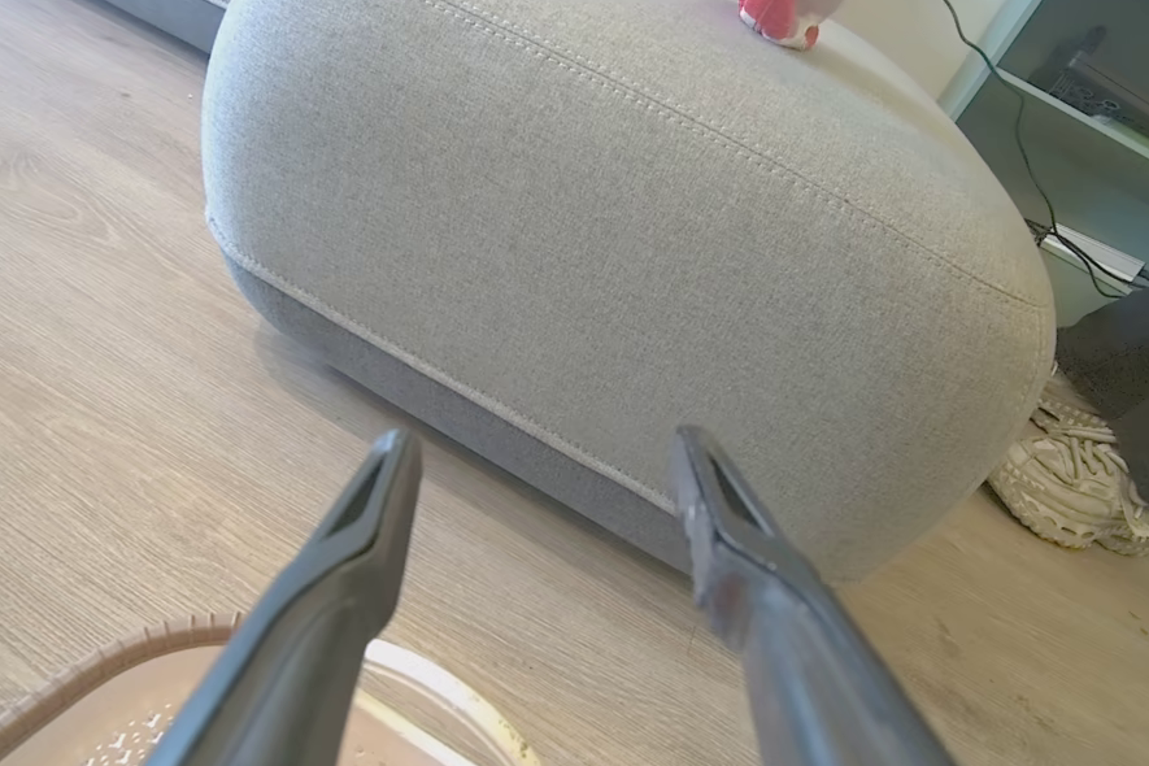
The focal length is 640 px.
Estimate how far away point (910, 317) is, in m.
0.331
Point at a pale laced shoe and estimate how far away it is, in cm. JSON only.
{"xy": [1076, 490], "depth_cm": 78.4}
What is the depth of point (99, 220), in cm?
61.6
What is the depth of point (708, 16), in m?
0.406
